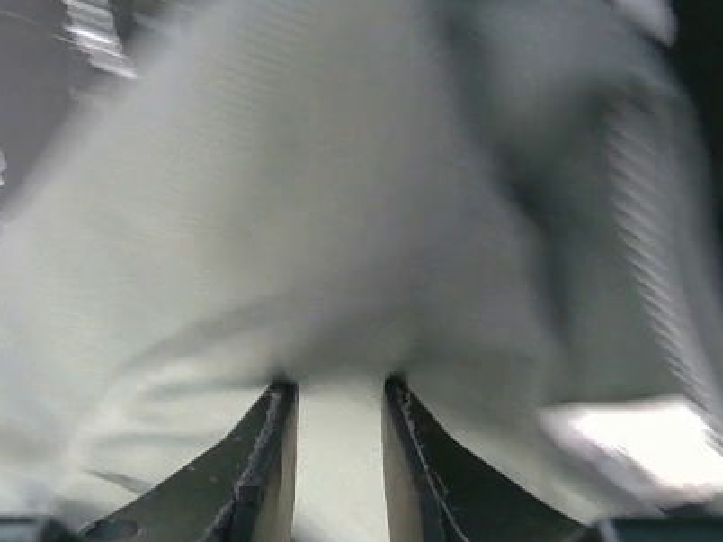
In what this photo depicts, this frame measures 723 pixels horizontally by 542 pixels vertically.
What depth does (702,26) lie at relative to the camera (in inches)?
3.95

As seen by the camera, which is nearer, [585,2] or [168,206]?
[585,2]

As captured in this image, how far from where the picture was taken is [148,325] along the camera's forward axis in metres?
0.17

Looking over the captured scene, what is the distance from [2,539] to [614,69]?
0.334 feet

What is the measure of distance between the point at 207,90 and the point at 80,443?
12.6 centimetres

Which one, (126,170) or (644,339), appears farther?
(126,170)

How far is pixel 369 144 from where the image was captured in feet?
0.42

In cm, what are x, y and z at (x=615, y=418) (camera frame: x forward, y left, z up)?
(13.6, -4.9, -2.9)

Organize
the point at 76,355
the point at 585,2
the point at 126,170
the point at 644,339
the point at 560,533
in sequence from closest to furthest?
the point at 560,533 → the point at 585,2 → the point at 644,339 → the point at 126,170 → the point at 76,355

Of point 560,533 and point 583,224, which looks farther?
point 583,224

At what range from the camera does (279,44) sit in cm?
12.4

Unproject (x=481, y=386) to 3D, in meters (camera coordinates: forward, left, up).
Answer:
(0.144, -0.024, -0.024)

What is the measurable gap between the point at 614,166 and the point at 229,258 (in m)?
0.08

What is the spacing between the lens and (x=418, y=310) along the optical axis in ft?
0.46

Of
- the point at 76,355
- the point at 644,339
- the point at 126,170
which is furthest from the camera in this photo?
the point at 76,355

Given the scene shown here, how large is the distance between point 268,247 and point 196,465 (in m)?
0.06

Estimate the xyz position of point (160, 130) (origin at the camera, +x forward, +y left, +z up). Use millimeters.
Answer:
(142, 40, 28)

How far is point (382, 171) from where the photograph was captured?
0.13m

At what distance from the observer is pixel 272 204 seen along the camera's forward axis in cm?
14.0

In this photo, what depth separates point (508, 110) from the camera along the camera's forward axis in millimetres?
116

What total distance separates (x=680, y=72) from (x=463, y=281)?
50 mm

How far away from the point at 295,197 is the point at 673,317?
72 mm

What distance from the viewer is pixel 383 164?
5.03 inches
